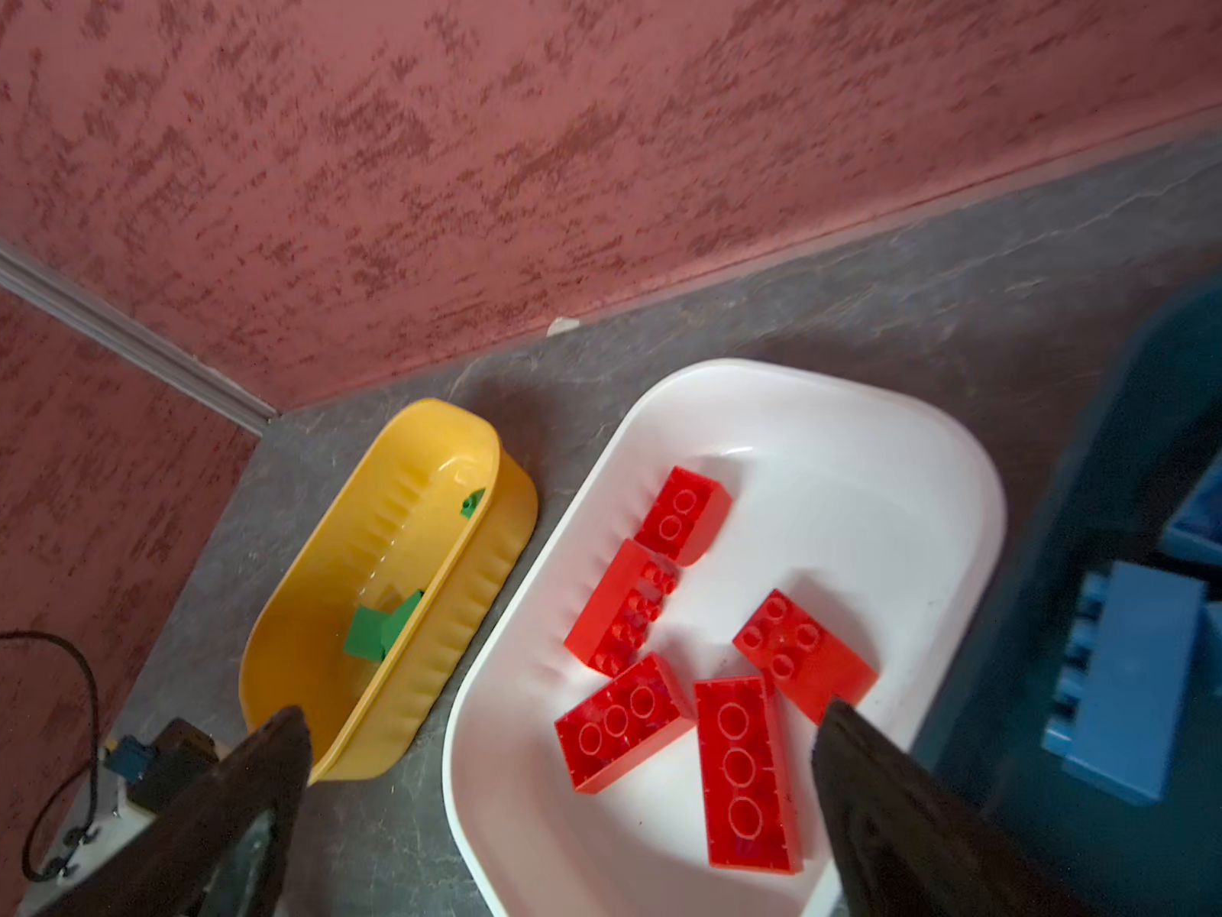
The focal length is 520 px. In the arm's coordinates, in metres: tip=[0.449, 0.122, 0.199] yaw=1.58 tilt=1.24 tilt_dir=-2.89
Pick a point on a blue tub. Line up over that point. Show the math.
Blue tub: pixel (1068, 493)
Spot straight below the gripper: (785, 822)
Error right in the picture: about 0.118 m
Error up in the picture: about 0.068 m
Picture right, in the arm's axes = (cos(yaw), sin(yaw)) = (cos(1.58), sin(1.58)) = (-0.009, 1.000)
Picture up, in the arm's axes = (-sin(yaw), cos(yaw)) = (-1.000, -0.009)
Move = error right * picture right + error up * picture up = 0.118 * (-0.009, 1.000) + 0.068 * (-1.000, -0.009) = (-0.069, 0.117) m
New position = tip + move = (0.449, 0.122) + (-0.069, 0.117) = (0.380, 0.239) m
Distance to move = sqrt((-0.069)^2 + 0.117^2) = 0.136 m
Lined up before moving (within 0.02 m)? 0.136 >= 0.02, so no
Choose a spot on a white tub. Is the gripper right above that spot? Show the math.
White tub: pixel (767, 374)
Spot straight below the gripper: (785, 822)
Error right in the picture: about 0.050 m (as if seen from straight overhead; perspective puts the point's pixel left of the landing spot)
Error up in the picture: about 0.158 m
Picture right, in the arm's axes = (cos(yaw), sin(yaw)) = (cos(1.58), sin(1.58)) = (-0.009, 1.000)
Picture up, in the arm's axes = (-sin(yaw), cos(yaw)) = (-1.000, -0.009)
Move = error right * picture right + error up * picture up = 0.050 * (-0.009, 1.000) + 0.158 * (-1.000, -0.009) = (-0.158, 0.049) m
New position = tip + move = (0.449, 0.122) + (-0.158, 0.049) = (0.291, 0.171) m
Distance to move = sqrt((-0.158)^2 + 0.049^2) = 0.165 m
Lined up (within 0.02 m)? 0.165 >= 0.02, so no
